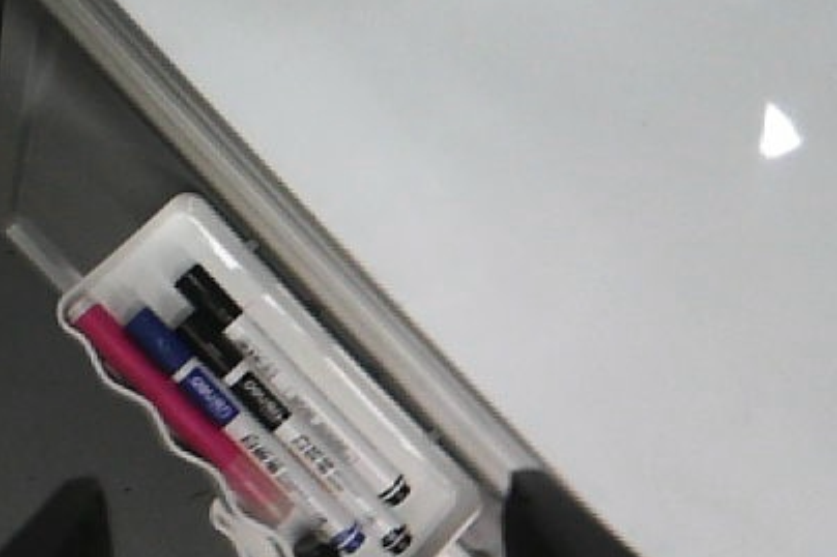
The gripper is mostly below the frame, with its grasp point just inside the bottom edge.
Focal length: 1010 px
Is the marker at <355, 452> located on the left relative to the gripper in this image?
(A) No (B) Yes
(A)
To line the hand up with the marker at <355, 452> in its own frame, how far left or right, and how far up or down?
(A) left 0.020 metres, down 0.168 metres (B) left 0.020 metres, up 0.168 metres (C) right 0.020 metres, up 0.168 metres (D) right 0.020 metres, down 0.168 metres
(D)
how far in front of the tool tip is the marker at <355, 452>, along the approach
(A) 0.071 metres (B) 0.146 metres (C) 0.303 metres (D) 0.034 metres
(C)
